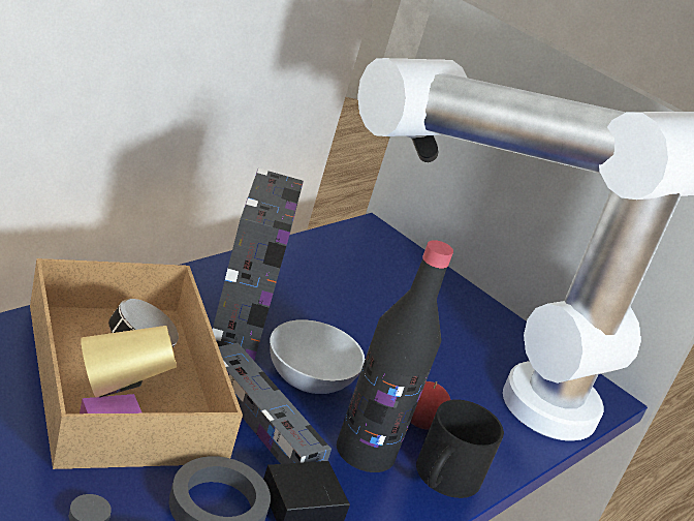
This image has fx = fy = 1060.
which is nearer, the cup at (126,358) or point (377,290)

The cup at (126,358)

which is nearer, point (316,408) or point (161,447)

Point (161,447)

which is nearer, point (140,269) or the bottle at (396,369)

The bottle at (396,369)

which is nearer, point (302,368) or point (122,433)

Point (122,433)

